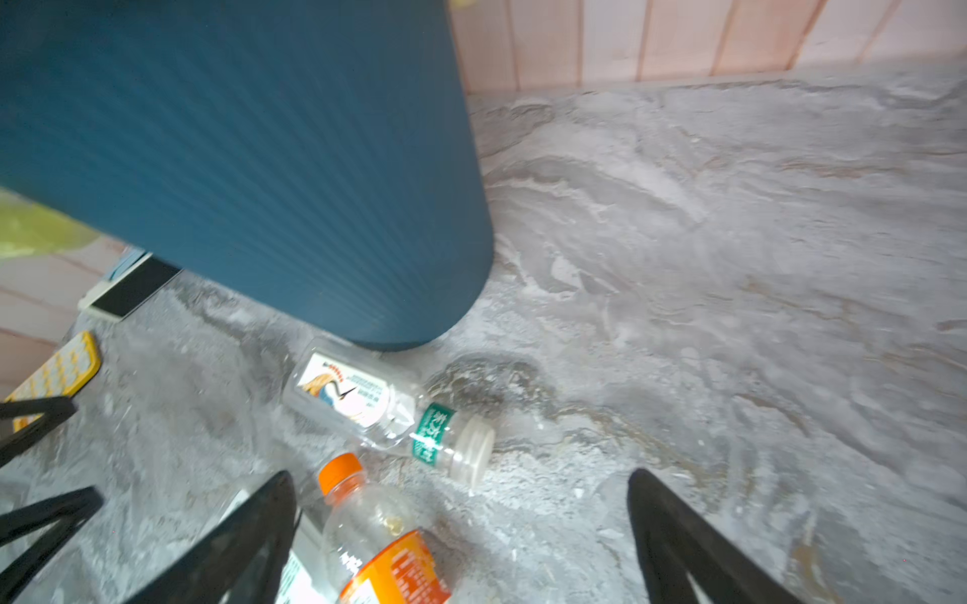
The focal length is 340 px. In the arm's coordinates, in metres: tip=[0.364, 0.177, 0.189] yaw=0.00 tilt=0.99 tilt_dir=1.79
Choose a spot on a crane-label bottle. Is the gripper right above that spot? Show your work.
Crane-label bottle: at (366, 403)
Where the gripper would land: (531, 488)
Offset right in the picture ≈ -0.102 m
Offset up in the picture ≈ 0.051 m
Picture right, in the arm's axes = (cos(yaw), sin(yaw)) = (cos(0.00), sin(0.00)) = (1.000, 0.000)
Picture up, in the arm's axes = (-sin(yaw), cos(yaw)) = (0.000, 1.000)
Move = offset right * picture right + offset up * picture up = -0.102 * (1.000, 0.000) + 0.051 * (0.000, 1.000) = (-0.102, 0.051) m
Goal = tip + move = (0.364, 0.177) + (-0.102, 0.051) = (0.262, 0.228) m
Distance to move = sqrt((-0.102)^2 + 0.051^2) = 0.114 m
Lined up (within 0.02 m)? 0.114 >= 0.02, so no
